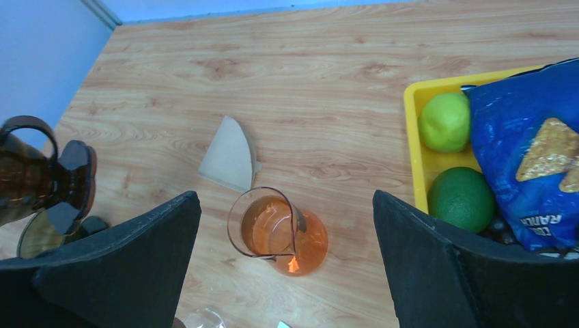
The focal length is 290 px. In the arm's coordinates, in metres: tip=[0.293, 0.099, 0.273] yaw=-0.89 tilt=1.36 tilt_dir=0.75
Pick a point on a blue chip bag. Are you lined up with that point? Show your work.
Blue chip bag: at (532, 157)
Spot straight below the gripper: (347, 266)
Error right in the image ≈ 0.185 m
Error up in the image ≈ 0.070 m
Image right, in the arm's axes = (cos(yaw), sin(yaw)) = (cos(-0.89), sin(-0.89)) = (0.629, -0.777)
Image up, in the arm's axes = (-sin(yaw), cos(yaw)) = (0.777, 0.629)
Move = error right * image right + error up * image up = 0.185 * (0.629, -0.777) + 0.070 * (0.777, 0.629) = (0.171, -0.100) m
Target = tip + move = (0.293, 0.099) + (0.171, -0.100) = (0.464, -0.001) m
Distance to move = sqrt(0.171^2 + (-0.100)^2) = 0.198 m
Lined up (within 0.02 m)? 0.198 >= 0.02, so no
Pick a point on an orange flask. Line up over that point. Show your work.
Orange flask: at (276, 231)
Spot straight below the gripper: (347, 266)
Error right in the image ≈ -0.075 m
Error up in the image ≈ 0.036 m
Image right, in the arm's axes = (cos(yaw), sin(yaw)) = (cos(-0.89), sin(-0.89)) = (0.629, -0.777)
Image up, in the arm's axes = (-sin(yaw), cos(yaw)) = (0.777, 0.629)
Move = error right * image right + error up * image up = -0.075 * (0.629, -0.777) + 0.036 * (0.777, 0.629) = (-0.019, 0.081) m
Target = tip + move = (0.293, 0.099) + (-0.019, 0.081) = (0.274, 0.180) m
Distance to move = sqrt((-0.019)^2 + 0.081^2) = 0.083 m
Lined up to begin with (within 0.02 m)? 0.083 >= 0.02, so no
